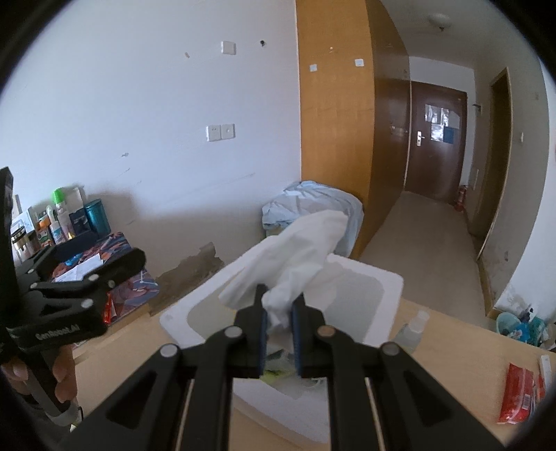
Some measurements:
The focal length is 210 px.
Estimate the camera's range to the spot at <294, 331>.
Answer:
8.4 cm.
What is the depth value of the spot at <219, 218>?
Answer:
119.0 cm.
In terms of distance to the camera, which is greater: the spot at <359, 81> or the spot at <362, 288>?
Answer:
The spot at <359, 81>.
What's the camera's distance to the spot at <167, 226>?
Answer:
94.3 cm.
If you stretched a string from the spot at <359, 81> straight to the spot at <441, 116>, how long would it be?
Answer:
255.8 cm.
